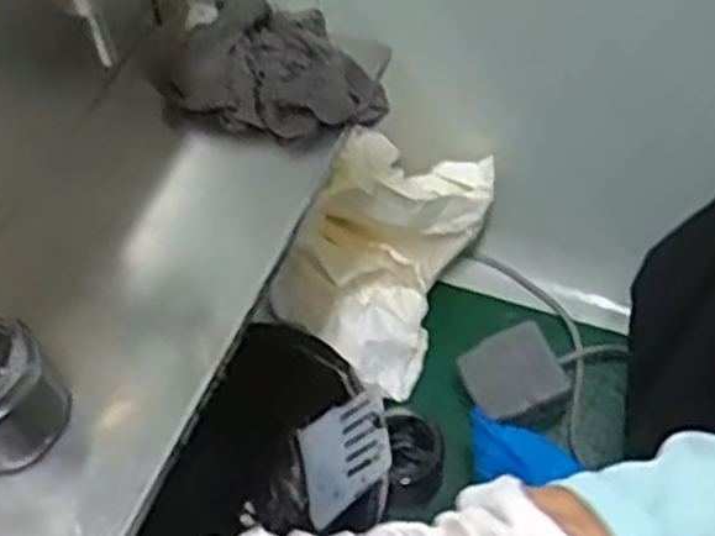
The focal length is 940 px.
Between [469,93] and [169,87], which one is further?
[469,93]

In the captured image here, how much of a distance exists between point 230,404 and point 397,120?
0.314 m

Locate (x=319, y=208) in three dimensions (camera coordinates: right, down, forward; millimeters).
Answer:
(-35, -55, 865)

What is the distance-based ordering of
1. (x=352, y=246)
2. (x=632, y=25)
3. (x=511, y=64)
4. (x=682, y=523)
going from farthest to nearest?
(x=352, y=246) → (x=511, y=64) → (x=632, y=25) → (x=682, y=523)

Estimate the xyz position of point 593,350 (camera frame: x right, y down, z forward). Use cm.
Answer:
(20.8, 7.2, 82.8)

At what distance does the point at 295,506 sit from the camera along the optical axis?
0.759m

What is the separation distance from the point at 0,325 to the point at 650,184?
1.756ft

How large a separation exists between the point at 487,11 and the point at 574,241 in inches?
8.85

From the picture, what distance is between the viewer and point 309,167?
0.605m

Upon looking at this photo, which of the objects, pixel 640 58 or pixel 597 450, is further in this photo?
pixel 597 450

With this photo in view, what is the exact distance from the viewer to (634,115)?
73.9 centimetres

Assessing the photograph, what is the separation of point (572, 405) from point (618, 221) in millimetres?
165

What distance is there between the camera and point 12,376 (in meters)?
0.455

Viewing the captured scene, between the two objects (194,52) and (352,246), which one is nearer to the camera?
(194,52)

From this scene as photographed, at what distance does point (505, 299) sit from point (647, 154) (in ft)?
0.648

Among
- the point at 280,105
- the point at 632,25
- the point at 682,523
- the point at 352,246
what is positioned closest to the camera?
the point at 682,523

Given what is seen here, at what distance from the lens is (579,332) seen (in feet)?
2.839

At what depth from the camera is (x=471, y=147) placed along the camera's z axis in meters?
0.858

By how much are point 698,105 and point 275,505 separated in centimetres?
44.2

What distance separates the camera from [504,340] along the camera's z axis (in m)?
0.823

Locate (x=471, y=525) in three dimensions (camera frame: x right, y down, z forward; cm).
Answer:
(3.4, 7.7, 28.1)

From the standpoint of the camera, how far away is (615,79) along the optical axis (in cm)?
72.6

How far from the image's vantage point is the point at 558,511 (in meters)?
0.284
